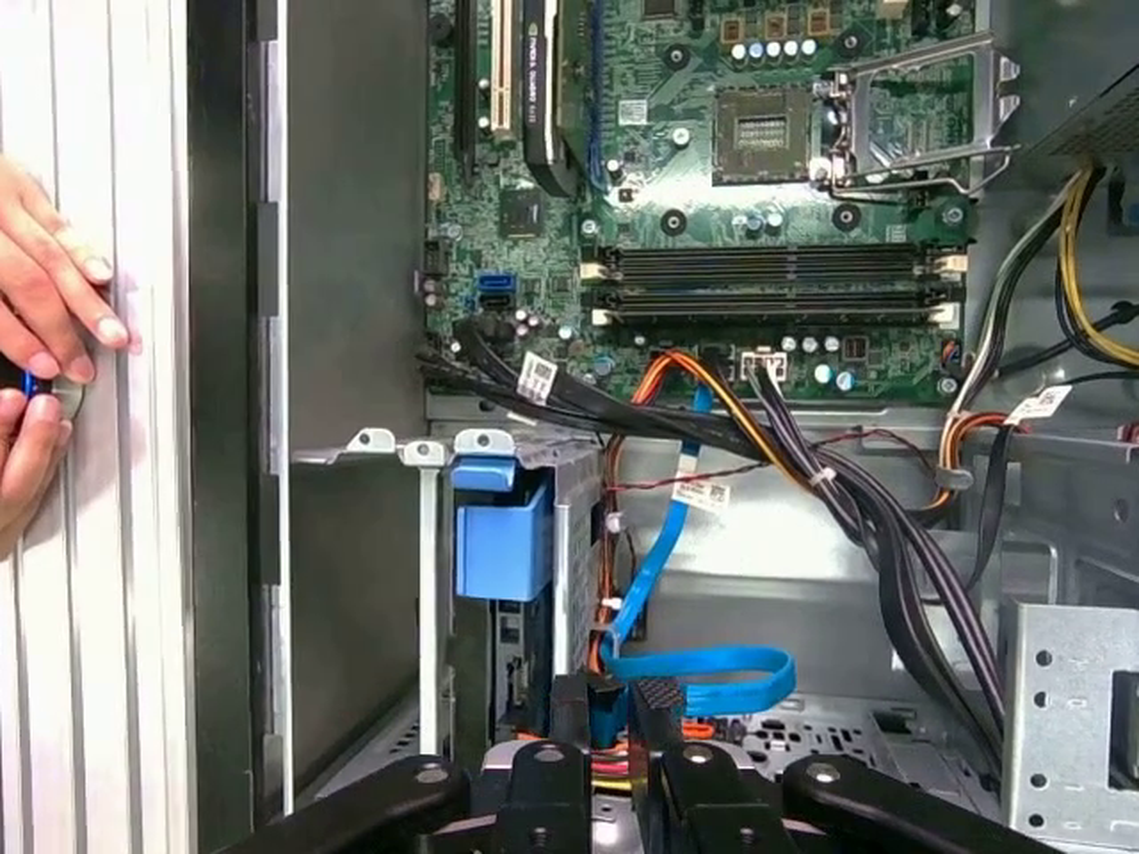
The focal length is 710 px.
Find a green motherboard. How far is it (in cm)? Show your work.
Position in the image: (666, 214)
Edges: (429, 201), (969, 201)
Span in the image = 969 − 429 = 540 px
Actual span ≈ 24.3 cm
Distance from the camera = focal length × actual span / span in the image = 710 × 24.3 / 540 = 31.9 cm
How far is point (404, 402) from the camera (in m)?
0.328
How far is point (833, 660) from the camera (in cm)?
33.4
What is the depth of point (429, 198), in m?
0.344
